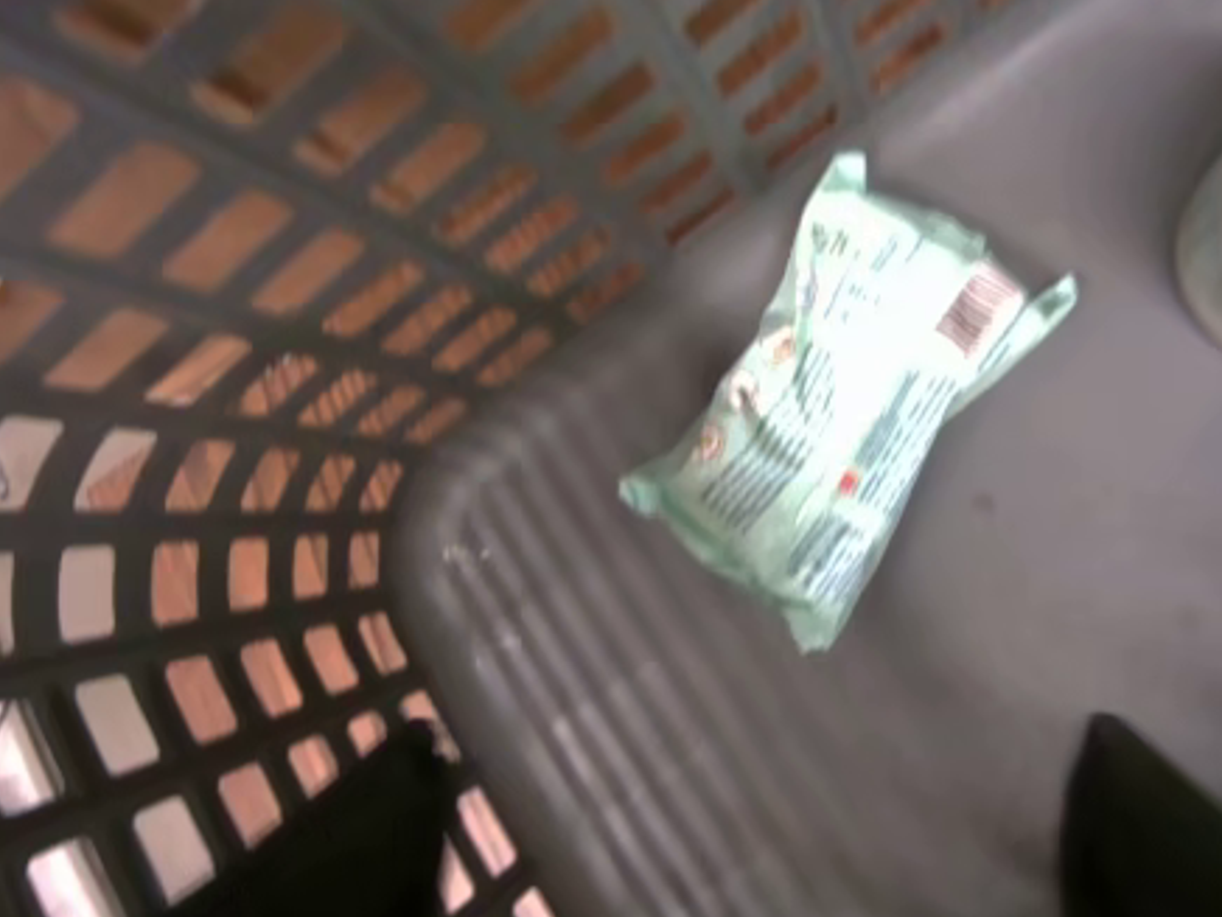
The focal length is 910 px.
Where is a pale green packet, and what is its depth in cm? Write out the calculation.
Position in the image: (903, 323)
Endpoints: (713, 567), (960, 223)
Size in the image = √((960 − 713)² + (567 − 223)²) = 423 px
True size ≈ 12.2 cm
Distance from the camera = focal length × true size / size in the image = 910 × 12.2 / 423 = 26.2 cm
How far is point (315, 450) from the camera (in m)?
0.26
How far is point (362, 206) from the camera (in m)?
0.19
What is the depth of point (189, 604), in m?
0.23
